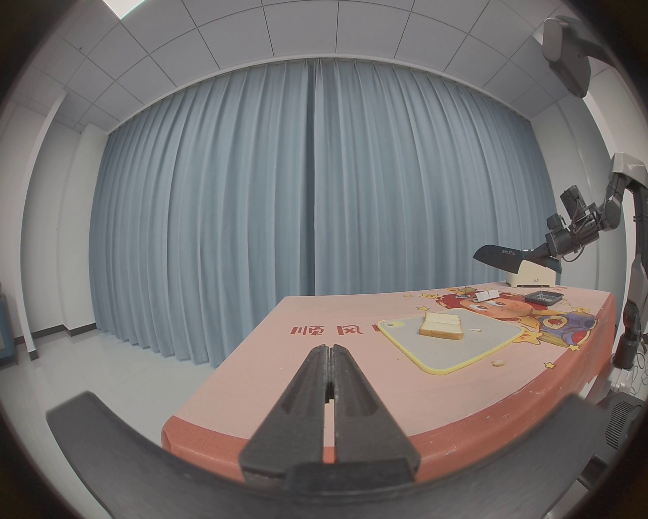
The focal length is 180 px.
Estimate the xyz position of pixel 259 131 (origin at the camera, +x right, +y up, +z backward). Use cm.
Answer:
(-50.8, 100.7, -115.3)

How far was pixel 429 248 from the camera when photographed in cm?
115.0

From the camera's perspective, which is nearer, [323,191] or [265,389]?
[265,389]

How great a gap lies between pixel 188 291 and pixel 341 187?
1.394 m

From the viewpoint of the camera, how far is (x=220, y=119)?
1.147m

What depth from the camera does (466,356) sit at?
0.192 metres

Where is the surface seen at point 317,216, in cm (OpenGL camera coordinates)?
(-3.9, 27.7, -112.4)

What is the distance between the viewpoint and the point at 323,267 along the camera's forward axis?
1.144 meters

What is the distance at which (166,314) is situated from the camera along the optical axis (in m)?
1.155

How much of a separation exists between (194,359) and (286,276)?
3.627 ft

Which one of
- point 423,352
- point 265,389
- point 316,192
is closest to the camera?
point 265,389

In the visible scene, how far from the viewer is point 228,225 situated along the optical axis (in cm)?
117.5

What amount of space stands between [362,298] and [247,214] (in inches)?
37.98

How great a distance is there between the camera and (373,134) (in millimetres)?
1148

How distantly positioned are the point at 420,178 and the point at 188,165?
6.131 feet

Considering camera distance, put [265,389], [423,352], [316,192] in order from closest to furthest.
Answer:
[265,389] < [423,352] < [316,192]

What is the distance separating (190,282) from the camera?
1164mm

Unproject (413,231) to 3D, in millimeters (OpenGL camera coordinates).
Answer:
(639, 200, -1160)

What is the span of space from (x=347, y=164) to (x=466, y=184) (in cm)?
103.0

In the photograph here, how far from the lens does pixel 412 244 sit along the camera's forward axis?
3.800ft

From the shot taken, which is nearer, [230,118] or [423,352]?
[423,352]

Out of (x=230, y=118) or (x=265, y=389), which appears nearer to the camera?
(x=265, y=389)

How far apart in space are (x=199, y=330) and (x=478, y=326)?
5.396ft
